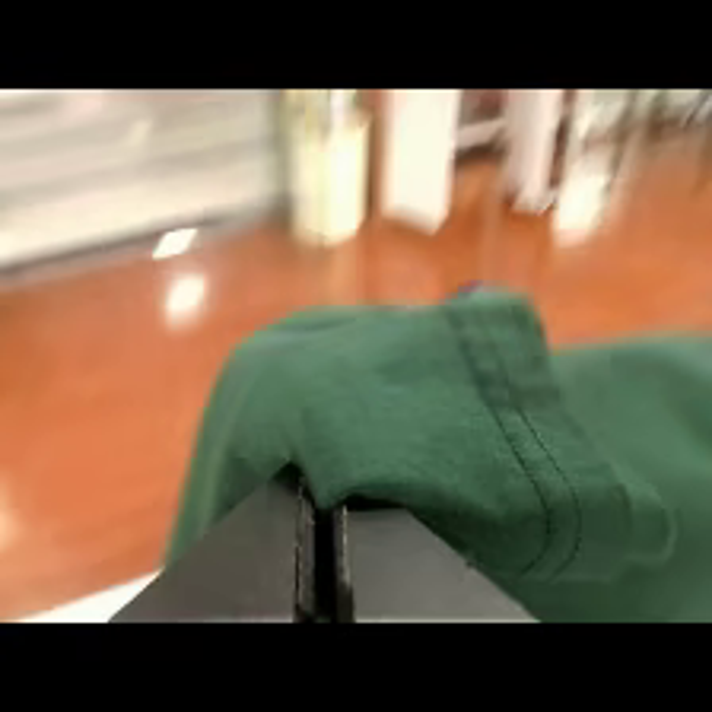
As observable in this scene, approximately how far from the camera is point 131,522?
3.113ft

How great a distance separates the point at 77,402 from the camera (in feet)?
3.844

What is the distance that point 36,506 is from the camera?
3.191 ft

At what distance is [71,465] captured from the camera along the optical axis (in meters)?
1.032

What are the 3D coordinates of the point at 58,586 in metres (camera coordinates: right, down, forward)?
(-0.314, 0.251, 0.877)

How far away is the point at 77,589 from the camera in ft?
2.861

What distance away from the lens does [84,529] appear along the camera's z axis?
94.0 cm

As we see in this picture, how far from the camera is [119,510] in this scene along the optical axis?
965 millimetres

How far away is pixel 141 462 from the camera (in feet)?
3.409

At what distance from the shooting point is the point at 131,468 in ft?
3.370
